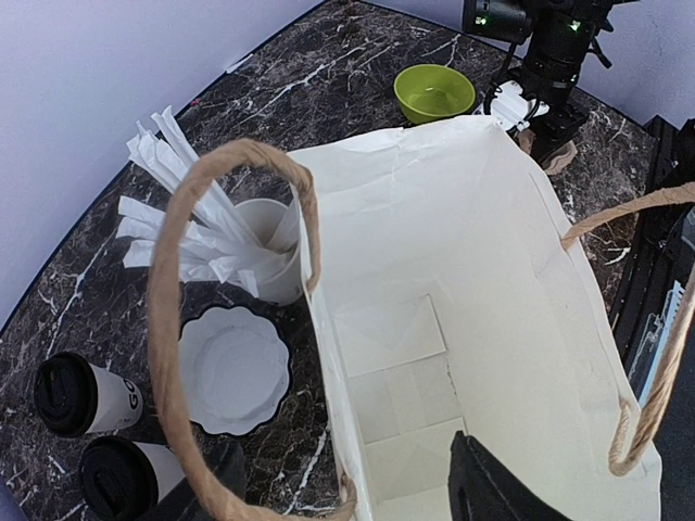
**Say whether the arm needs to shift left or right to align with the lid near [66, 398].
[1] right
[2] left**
2

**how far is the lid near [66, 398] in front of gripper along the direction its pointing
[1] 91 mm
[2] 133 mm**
2

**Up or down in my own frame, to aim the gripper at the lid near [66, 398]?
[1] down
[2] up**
1

